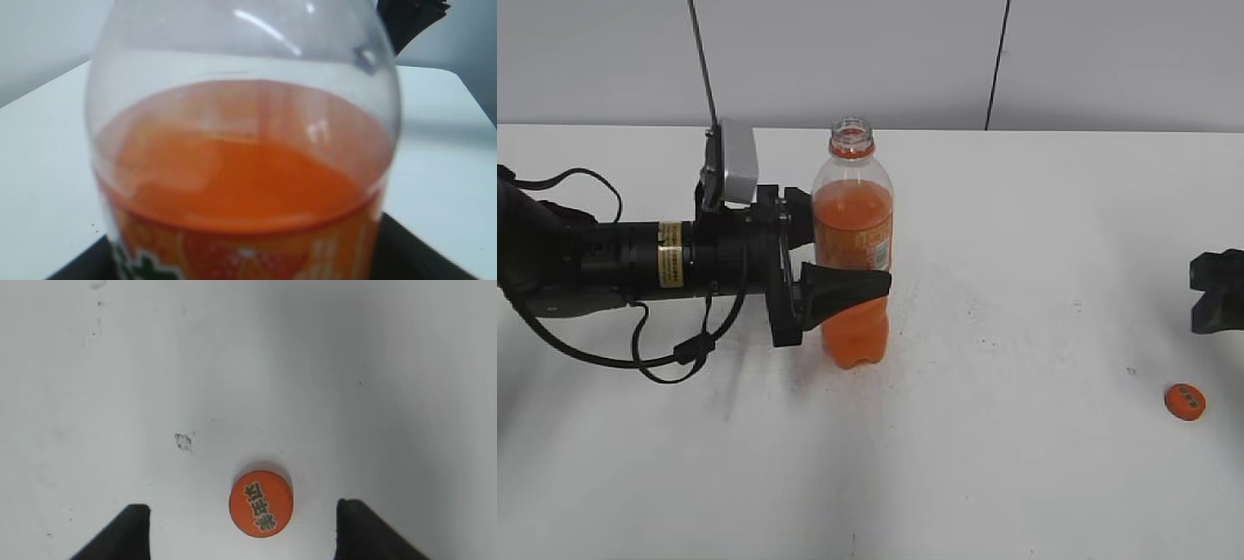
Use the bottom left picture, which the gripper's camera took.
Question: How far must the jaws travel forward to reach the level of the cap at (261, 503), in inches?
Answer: Approx. 2.5 inches.

